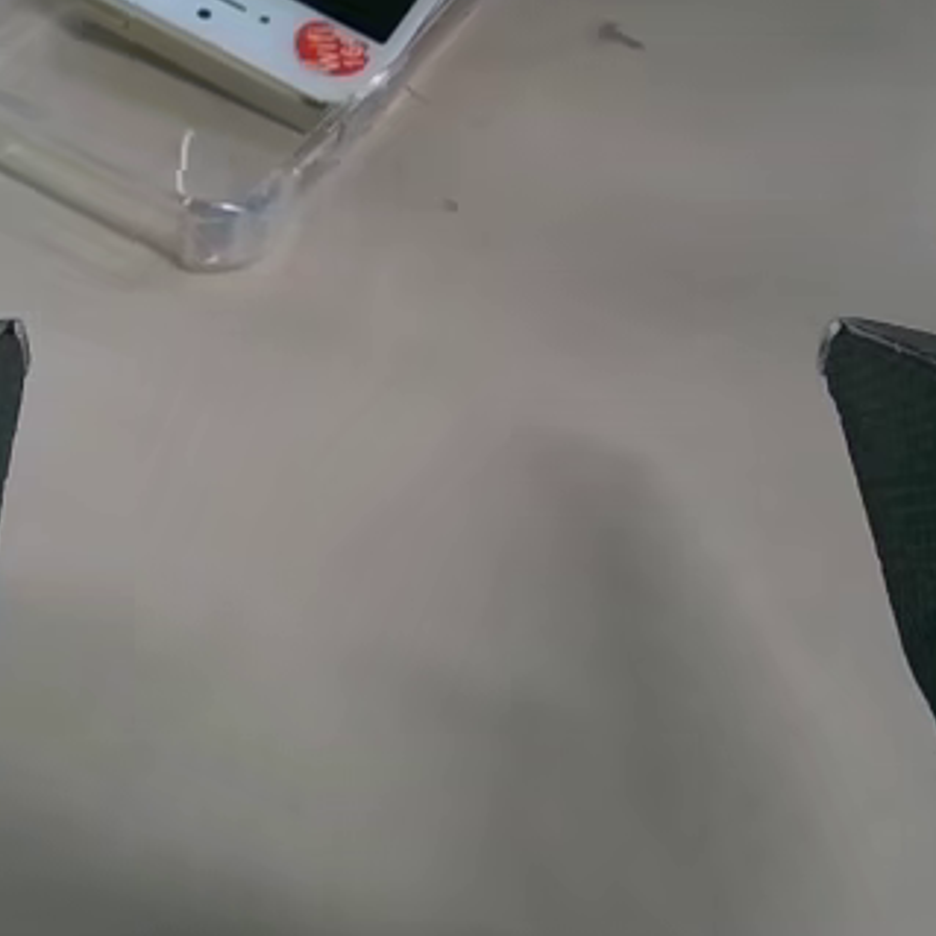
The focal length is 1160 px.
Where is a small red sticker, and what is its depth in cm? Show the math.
Pixel: (327, 48)
Endpoints: (297, 34), (365, 69)
Apparent size = sqrt((365 - 297)**2 + (69 - 34)**2) = 76 px
Real size ~ 1.1 cm
Distance from the camera = focal length * real size / apparent size = 1160 * 1.1 / 76 = 16.8 cm
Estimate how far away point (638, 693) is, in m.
0.114
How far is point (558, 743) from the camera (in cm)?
11.1
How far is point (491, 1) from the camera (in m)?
0.187
